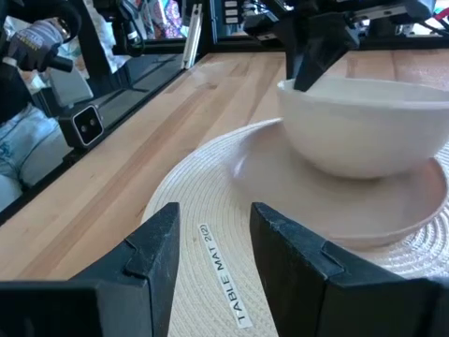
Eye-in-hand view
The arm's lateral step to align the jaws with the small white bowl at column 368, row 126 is 112 mm right.
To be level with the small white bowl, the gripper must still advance 112 mm.
